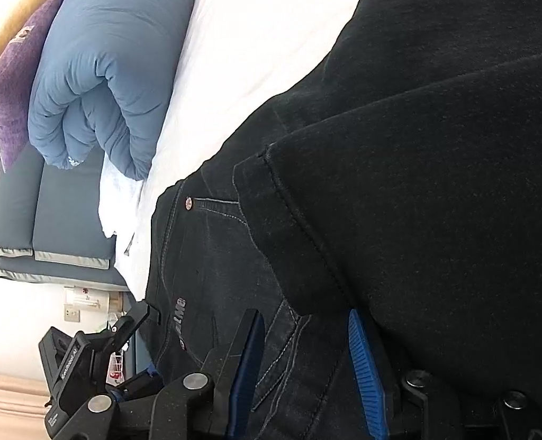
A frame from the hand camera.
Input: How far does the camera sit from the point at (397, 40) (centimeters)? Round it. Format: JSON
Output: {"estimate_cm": 12}
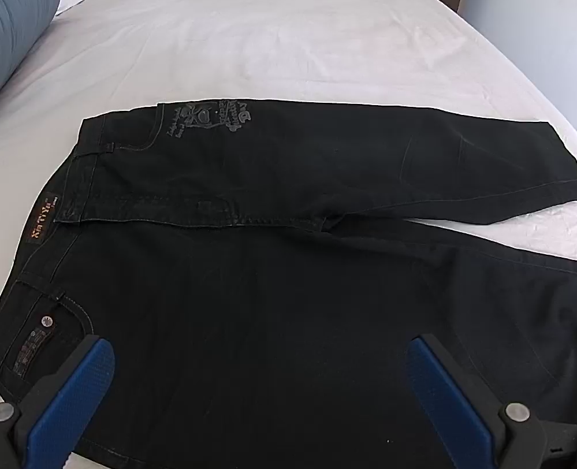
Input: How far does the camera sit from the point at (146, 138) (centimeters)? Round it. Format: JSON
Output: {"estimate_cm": 36}
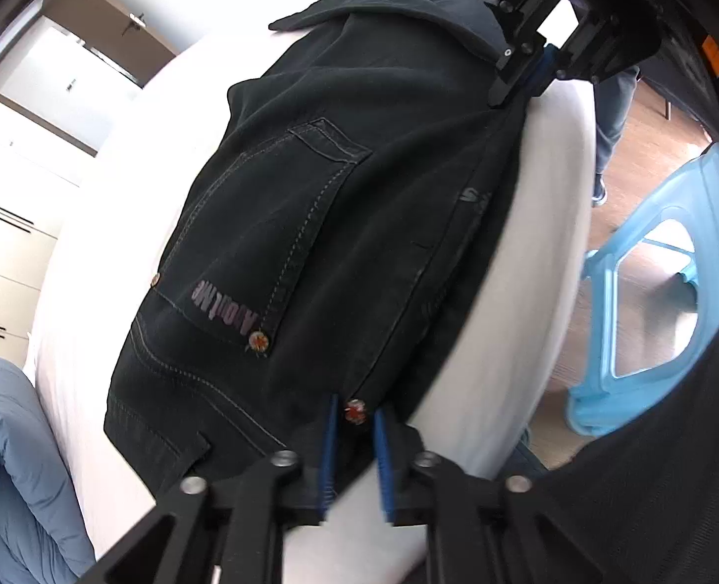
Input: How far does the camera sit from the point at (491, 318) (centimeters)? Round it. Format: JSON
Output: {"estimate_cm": 12}
